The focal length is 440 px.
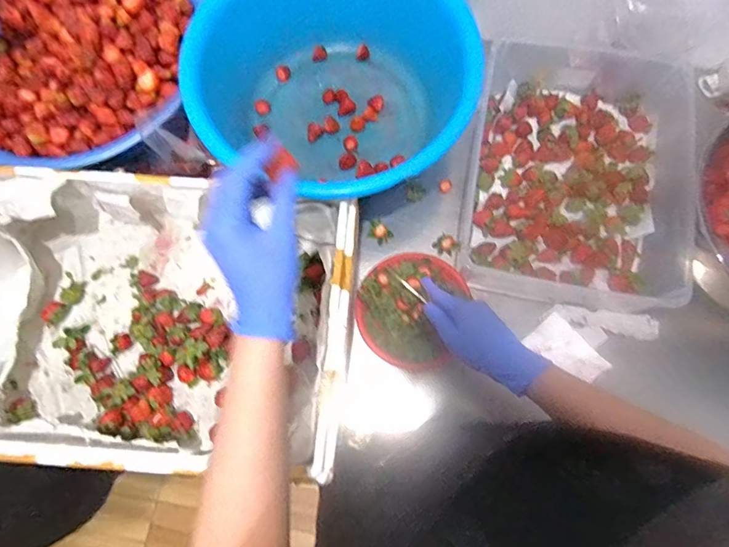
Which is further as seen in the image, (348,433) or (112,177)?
(348,433)

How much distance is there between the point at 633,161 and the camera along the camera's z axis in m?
0.66

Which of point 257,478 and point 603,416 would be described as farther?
point 603,416

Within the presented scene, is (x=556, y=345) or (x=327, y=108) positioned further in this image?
(x=327, y=108)

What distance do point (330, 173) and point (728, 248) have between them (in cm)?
60.2

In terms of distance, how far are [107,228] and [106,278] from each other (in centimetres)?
7.7

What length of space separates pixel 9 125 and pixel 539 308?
79.6 centimetres

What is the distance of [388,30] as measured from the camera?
0.71m

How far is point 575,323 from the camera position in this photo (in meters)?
0.64

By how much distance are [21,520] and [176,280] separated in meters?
1.23

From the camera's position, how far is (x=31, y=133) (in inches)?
23.72

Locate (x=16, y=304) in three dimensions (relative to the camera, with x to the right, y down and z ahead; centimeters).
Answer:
(-46.0, 4.1, 59.2)

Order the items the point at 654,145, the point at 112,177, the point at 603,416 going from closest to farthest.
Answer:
1. the point at 603,416
2. the point at 112,177
3. the point at 654,145

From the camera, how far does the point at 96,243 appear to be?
666 millimetres

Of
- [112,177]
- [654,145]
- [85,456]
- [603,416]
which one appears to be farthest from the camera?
[654,145]

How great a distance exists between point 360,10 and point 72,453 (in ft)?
2.40

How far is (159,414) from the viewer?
586mm

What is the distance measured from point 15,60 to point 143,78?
0.20m

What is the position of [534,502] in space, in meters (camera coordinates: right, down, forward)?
(0.184, 0.247, 0.477)

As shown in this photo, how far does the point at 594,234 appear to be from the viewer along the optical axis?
0.64 m

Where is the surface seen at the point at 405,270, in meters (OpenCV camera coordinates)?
(0.057, -0.005, 0.619)

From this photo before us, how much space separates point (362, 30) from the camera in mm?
724

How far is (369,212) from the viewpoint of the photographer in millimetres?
682
